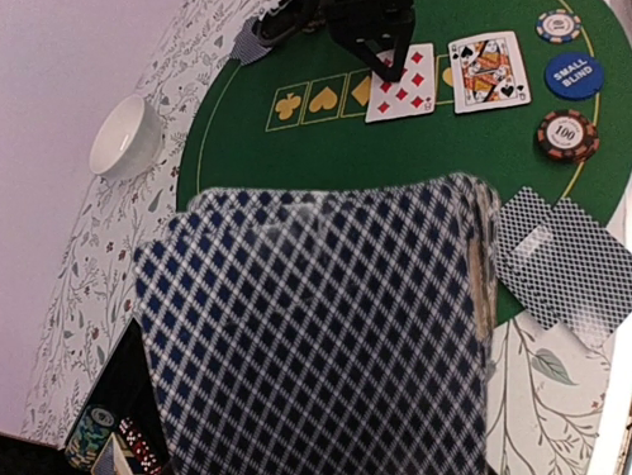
Can you tell if the surface at (118,465) is closer to the camera than the surface at (531,338)? -> no
is the surface at (579,350) further away than 50 centimetres from cam -> no
what depth is the surface at (99,170) at -> 49.5 centimetres
Work out how far the surface at (543,256) is from the camera's viewpoint. -> 24.9 centimetres
What's the camera depth reading for the surface at (156,55)? -> 68.6 centimetres
